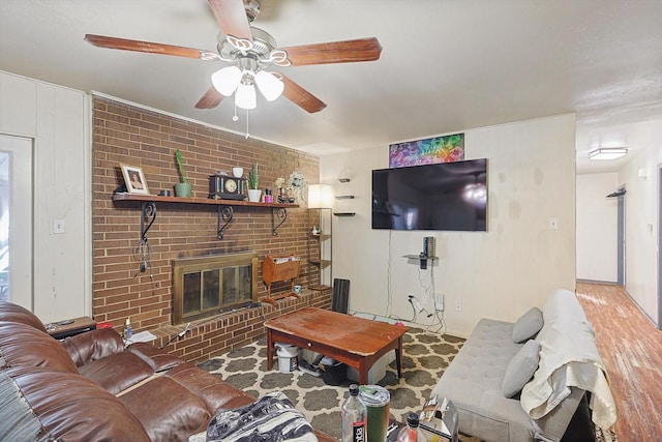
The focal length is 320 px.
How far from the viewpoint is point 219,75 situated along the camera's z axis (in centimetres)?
147

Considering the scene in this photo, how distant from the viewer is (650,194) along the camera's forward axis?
429 cm

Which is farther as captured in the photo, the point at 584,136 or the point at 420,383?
the point at 584,136

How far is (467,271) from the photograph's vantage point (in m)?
3.58

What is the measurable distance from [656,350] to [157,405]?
4535mm

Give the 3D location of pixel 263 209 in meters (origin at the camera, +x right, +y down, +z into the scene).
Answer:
(-0.84, -0.14, 3.91)

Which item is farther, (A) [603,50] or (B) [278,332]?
(B) [278,332]

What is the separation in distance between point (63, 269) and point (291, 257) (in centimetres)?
223

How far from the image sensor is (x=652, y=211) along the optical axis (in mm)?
4215

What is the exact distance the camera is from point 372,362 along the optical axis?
222cm

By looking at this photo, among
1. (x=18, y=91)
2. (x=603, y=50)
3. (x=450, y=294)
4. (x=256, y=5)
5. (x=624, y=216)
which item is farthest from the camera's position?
(x=624, y=216)

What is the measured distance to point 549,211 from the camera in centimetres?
310

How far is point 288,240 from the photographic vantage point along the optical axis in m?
4.28

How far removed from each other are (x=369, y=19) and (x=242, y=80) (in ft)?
2.34

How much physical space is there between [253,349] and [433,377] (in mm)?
1742

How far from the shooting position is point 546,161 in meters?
3.10

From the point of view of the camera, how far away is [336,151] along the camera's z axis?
4.59m

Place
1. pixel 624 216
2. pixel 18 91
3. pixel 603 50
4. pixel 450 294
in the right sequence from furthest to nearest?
pixel 624 216 → pixel 450 294 → pixel 18 91 → pixel 603 50

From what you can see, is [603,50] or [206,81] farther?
[206,81]

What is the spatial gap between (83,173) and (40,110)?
50cm

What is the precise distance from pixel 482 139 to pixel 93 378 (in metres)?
3.86

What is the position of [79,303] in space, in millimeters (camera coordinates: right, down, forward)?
(-1994, 655, 2508)

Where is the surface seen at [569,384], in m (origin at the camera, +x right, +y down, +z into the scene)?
(1.10, 0.75, 1.46)
